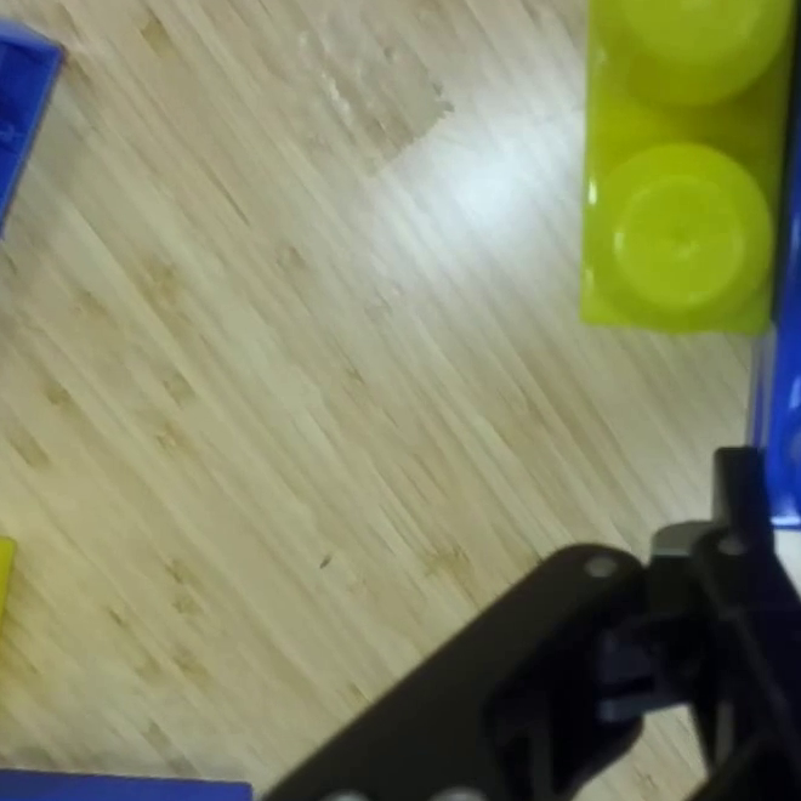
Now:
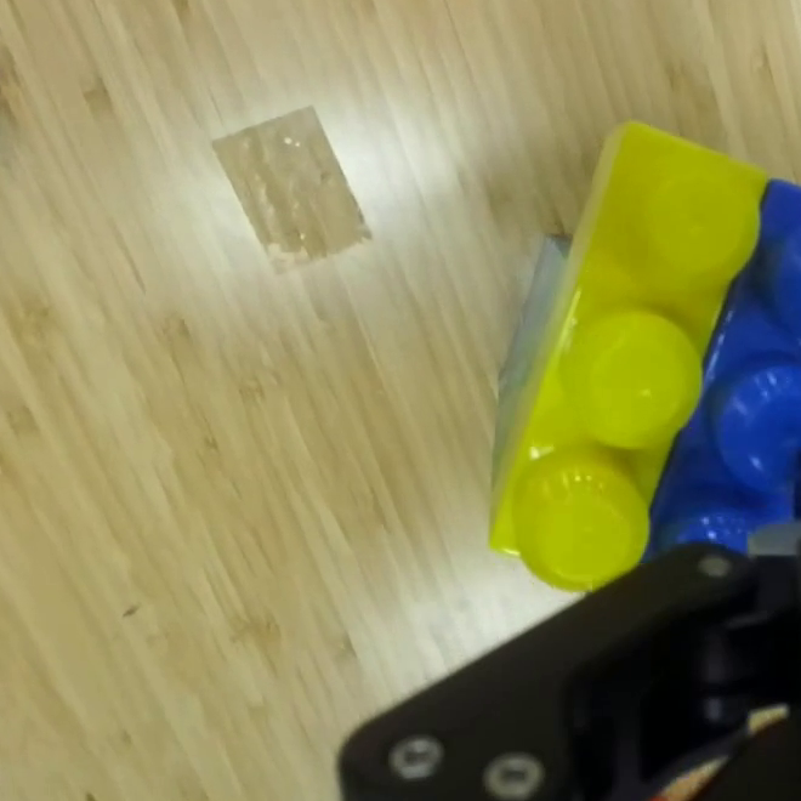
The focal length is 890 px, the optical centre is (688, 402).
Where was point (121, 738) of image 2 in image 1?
[350, 690]
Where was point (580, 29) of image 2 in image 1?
out of view
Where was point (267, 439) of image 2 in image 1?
[406, 357]
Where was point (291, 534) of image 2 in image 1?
[455, 454]
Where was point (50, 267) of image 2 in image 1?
[160, 223]
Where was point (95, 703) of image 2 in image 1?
[317, 658]
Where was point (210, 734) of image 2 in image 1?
hidden
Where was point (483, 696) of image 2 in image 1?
on the gripper
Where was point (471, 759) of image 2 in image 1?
on the gripper
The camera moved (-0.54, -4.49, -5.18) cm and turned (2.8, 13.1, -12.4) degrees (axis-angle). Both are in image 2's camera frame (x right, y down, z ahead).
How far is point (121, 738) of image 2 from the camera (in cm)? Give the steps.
In image 1: (350, 690)
Lens distortion: small
Without the rotation = (350, 690) rotated by (-2.8, -13.1, 12.4) degrees = (12, 665)
Disparity in x = 12 - 121 = -109 px
Pixels from centre = 12 - 688 = -676 px
Depth = (focal length * move right - pixels from centre * move ahead) / disparity = (890 * (-0.54) - (-676) * (-5.18)) / (-109) = (-480.6 - 3501.68) / (-109) = -3982.28 / (-109) = 36.5 cm
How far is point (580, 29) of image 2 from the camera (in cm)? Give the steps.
In image 1: out of view, so can't triangulate
Depth: about 32.6 cm
